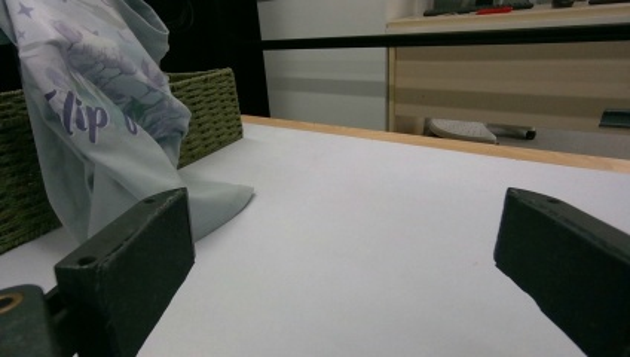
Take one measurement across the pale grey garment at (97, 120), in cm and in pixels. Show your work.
Actual span ≈ 13.8 cm
Endpoints: (37, 152), (167, 83)
Span in the image = √((167 − 37)² + (152 − 83)²) = 147 px
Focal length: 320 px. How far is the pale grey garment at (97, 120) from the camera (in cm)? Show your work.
Depth = focal length × actual span ÷ span in the image = 320 × 13.8 ÷ 147 = 30.0 cm
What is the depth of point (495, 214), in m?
0.307
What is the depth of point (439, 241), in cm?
28.0
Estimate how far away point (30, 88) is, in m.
0.254
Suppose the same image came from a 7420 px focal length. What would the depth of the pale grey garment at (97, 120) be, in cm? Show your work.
Depth = focal length × actual span ÷ span in the image = 7420 × 13.8 ÷ 147 = 696.6 cm
